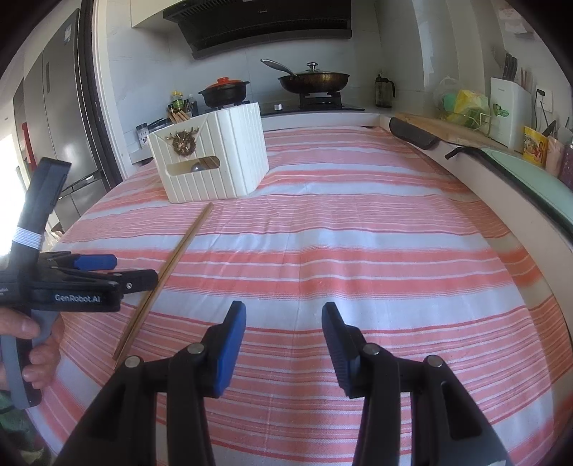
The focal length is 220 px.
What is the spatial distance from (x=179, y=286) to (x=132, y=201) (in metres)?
0.319

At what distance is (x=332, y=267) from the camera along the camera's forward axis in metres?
0.175

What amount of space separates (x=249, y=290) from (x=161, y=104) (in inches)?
50.44

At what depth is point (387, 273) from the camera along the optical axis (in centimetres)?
16.2

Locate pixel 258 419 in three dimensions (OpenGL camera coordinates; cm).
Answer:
(-1.3, -9.3, -9.2)

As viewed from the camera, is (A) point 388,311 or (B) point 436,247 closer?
(A) point 388,311

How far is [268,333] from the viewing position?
0.138 metres

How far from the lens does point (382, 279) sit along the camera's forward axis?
158 mm

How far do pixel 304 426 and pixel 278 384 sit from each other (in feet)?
0.099

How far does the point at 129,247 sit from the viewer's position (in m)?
0.243

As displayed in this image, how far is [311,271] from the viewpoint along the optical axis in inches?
6.90

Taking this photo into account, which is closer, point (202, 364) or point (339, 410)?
point (202, 364)

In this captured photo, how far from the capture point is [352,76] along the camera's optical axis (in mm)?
912

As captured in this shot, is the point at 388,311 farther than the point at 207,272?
No

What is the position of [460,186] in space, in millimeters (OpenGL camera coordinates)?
(289, 99, -262)

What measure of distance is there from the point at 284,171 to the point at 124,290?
0.293 meters

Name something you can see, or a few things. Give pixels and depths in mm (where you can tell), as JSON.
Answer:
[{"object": "box", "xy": [211, 161], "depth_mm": 270}, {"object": "lidded wok", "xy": [315, 81], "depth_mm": 687}, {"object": "red lid", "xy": [224, 81], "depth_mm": 781}, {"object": "chopsticks", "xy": [175, 258], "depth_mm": 209}, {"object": "fridge", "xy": [54, 125]}, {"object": "cutting board", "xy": [448, 131], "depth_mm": 292}]

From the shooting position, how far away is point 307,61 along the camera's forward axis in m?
0.891
